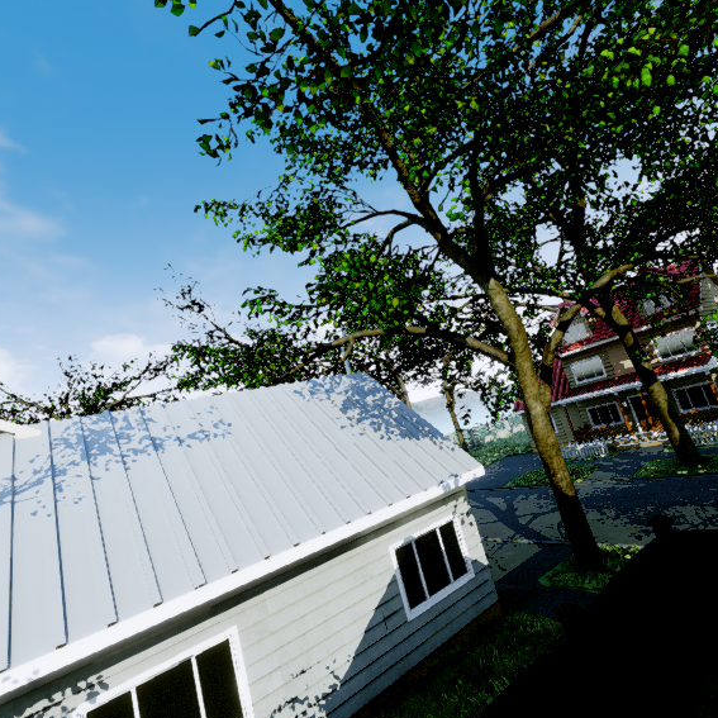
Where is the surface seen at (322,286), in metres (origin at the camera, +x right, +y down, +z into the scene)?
(-0.85, -1.69, 9.60)

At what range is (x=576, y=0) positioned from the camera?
8367 millimetres

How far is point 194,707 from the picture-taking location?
5662 millimetres

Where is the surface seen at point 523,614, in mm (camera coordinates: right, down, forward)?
(3648, 5661, 8769)

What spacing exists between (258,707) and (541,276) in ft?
46.8

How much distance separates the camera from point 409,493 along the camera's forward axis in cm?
806

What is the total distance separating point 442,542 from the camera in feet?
28.5

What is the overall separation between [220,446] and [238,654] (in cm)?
363

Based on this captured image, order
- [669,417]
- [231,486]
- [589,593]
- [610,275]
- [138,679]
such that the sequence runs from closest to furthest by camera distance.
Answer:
[138,679] < [231,486] < [589,593] < [610,275] < [669,417]

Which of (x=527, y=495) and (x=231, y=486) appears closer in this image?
(x=231, y=486)

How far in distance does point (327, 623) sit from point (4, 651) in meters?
4.25

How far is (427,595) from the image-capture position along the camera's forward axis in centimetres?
807

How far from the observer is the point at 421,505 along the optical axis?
8.61 meters

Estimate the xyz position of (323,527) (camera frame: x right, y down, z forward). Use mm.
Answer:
(-589, 2862, 6883)

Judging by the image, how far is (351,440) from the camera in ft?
30.5

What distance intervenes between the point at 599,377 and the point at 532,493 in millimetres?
10381

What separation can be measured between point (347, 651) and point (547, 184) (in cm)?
1018

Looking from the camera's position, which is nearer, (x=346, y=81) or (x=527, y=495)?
(x=346, y=81)

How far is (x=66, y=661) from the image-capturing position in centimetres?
478

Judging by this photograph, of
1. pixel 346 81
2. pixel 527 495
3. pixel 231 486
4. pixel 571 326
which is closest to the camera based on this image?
pixel 231 486

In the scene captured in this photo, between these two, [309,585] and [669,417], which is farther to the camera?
[669,417]

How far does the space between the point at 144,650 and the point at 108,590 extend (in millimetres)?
982

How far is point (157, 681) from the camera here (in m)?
5.55
